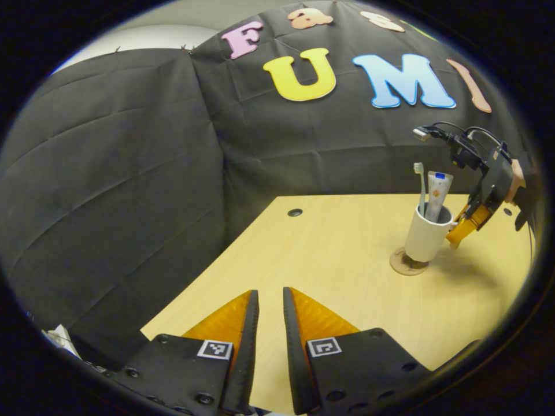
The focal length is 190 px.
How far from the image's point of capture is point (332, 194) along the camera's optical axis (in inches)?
33.22

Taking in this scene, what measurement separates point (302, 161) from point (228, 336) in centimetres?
82.4

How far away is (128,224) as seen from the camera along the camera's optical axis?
0.547 m

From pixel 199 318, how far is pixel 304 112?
89.5 centimetres

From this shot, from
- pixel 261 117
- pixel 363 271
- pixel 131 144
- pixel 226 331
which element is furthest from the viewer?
pixel 261 117

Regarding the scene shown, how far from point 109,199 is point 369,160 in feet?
3.453

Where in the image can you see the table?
(335,249)

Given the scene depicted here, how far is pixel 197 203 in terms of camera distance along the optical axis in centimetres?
86.8

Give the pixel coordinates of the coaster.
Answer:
(403, 265)

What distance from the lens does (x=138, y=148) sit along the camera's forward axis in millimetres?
556

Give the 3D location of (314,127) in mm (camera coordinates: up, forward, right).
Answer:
(392, 721, 166)

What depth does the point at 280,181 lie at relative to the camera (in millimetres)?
912

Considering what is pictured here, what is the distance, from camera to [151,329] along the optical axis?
0.267m

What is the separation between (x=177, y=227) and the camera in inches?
30.29

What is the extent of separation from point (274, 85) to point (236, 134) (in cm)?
35.4

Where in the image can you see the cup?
[426,236]

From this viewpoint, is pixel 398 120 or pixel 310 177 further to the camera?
pixel 310 177

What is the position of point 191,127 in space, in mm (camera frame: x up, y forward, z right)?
(463, 779, -423)

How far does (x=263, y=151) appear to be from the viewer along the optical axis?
0.867m

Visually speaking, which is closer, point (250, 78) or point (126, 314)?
point (126, 314)
